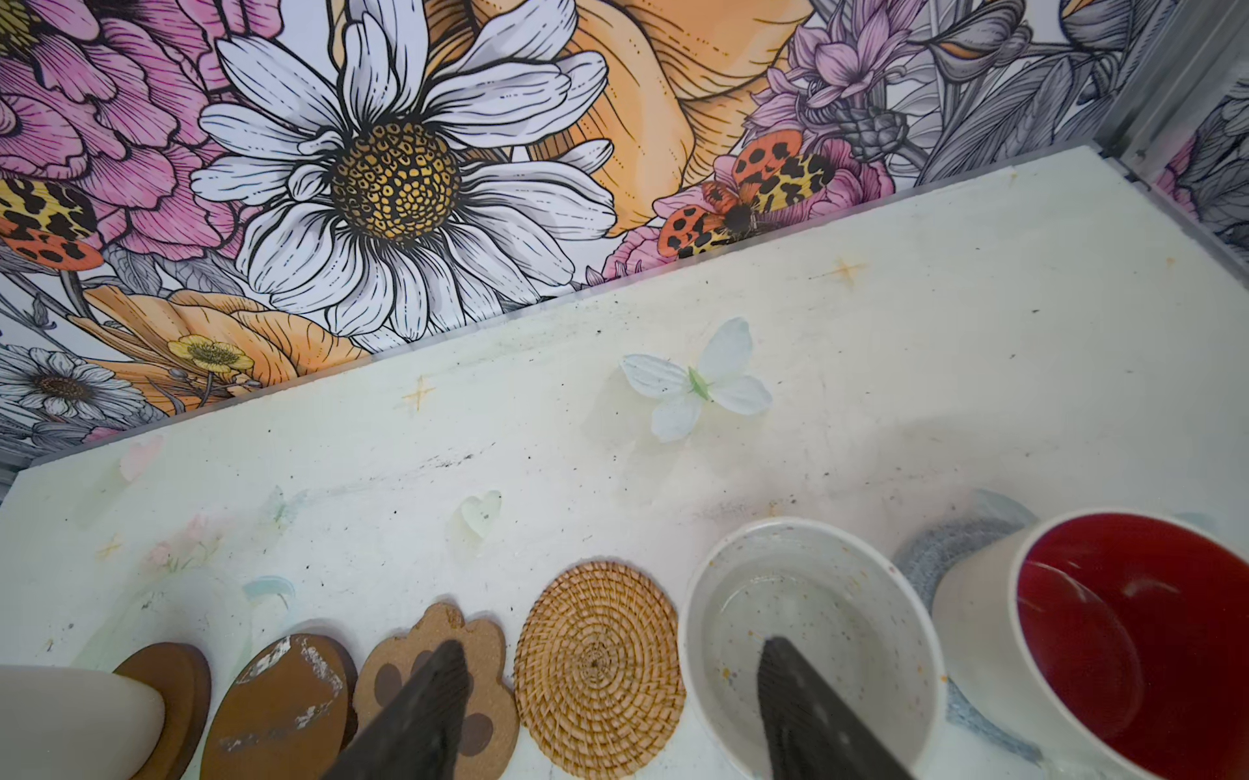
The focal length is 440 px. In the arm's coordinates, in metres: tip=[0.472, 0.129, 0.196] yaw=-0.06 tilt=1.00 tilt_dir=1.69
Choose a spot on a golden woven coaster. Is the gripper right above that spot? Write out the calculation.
Golden woven coaster: at (600, 691)
Where the gripper would land: (692, 666)
Offset right in the image ≈ -0.053 m
Offset up in the image ≈ -0.011 m
Image right, in the arm's axes = (cos(yaw), sin(yaw)) = (cos(-0.06), sin(-0.06)) = (0.998, -0.060)
Image up, in the arm's axes = (-sin(yaw), cos(yaw)) = (0.060, 0.998)
Move = offset right × image right + offset up × image up = -0.053 × (0.998, -0.060) + (-0.011) × (0.060, 0.998) = (-0.054, -0.008) m
Goal = tip + move = (0.472, 0.129) + (-0.054, -0.008) = (0.418, 0.121) m
Length of the move = √((-0.054)² + (-0.008)²) = 0.055 m
Lined up (within 0.02 m)? 0.055 ≥ 0.02, so no
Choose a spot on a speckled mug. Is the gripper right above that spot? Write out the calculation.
Speckled mug: at (795, 580)
Where the gripper would land: (692, 666)
Offset right in the image ≈ 0.063 m
Offset up in the image ≈ 0.039 m
Image right, in the arm's axes = (cos(yaw), sin(yaw)) = (cos(-0.06), sin(-0.06)) = (0.998, -0.060)
Image up, in the arm's axes = (-sin(yaw), cos(yaw)) = (0.060, 0.998)
Move = offset right × image right + offset up × image up = 0.063 × (0.998, -0.060) + 0.039 × (0.060, 0.998) = (0.065, 0.035) m
Goal = tip + move = (0.472, 0.129) + (0.065, 0.035) = (0.537, 0.164) m
Length of the move = √(0.065² + 0.035²) = 0.074 m
Lined up (within 0.02 m)? 0.074 ≥ 0.02, so no
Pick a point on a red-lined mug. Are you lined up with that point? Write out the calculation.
Red-lined mug: at (1090, 619)
Where the gripper would land: (692, 666)
Offset right in the image ≈ 0.193 m
Offset up in the image ≈ 0.018 m
Image right, in the arm's axes = (cos(yaw), sin(yaw)) = (cos(-0.06), sin(-0.06)) = (0.998, -0.060)
Image up, in the arm's axes = (-sin(yaw), cos(yaw)) = (0.060, 0.998)
Move = offset right × image right + offset up × image up = 0.193 × (0.998, -0.060) + 0.018 × (0.060, 0.998) = (0.194, 0.006) m
Goal = tip + move = (0.472, 0.129) + (0.194, 0.006) = (0.666, 0.135) m
Length of the move = √(0.194² + 0.006²) = 0.194 m
Lined up (within 0.02 m)? 0.194 ≥ 0.02, so no
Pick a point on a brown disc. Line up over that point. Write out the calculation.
Brown disc: at (171, 667)
Where the gripper would land: (692, 666)
Offset right in the image ≈ -0.388 m
Offset up in the image ≈ 0.004 m
Image right, in the arm's axes = (cos(yaw), sin(yaw)) = (cos(-0.06), sin(-0.06)) = (0.998, -0.060)
Image up, in the arm's axes = (-sin(yaw), cos(yaw)) = (0.060, 0.998)
Move = offset right × image right + offset up × image up = -0.388 × (0.998, -0.060) + 0.004 × (0.060, 0.998) = (-0.387, 0.027) m
Goal = tip + move = (0.472, 0.129) + (-0.387, 0.027) = (0.085, 0.156) m
Length of the move = √((-0.387)² + 0.027²) = 0.388 m
Lined up already (within 0.02 m)? 0.388 ≥ 0.02, so no
